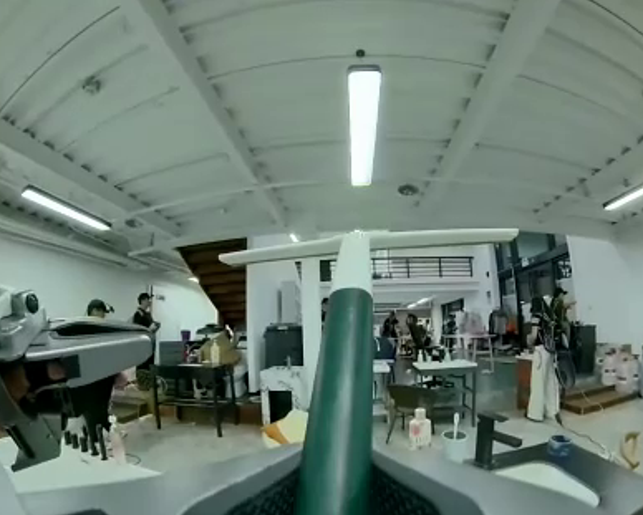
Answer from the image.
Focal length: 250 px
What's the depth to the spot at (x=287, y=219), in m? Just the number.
3.550
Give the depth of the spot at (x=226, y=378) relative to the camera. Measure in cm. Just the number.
302.1
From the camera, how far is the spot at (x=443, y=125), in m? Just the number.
1.994
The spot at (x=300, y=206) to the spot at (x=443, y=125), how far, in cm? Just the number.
204.8
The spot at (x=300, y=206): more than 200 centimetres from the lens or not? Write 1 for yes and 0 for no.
1
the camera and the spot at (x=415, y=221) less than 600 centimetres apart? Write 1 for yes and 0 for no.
1
